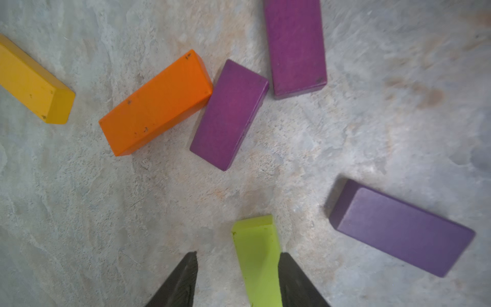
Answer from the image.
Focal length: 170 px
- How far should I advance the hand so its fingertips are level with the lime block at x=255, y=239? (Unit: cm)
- Something like 1.6 cm.
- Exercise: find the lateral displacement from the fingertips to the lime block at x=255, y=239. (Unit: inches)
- Should be 0.4 in right.
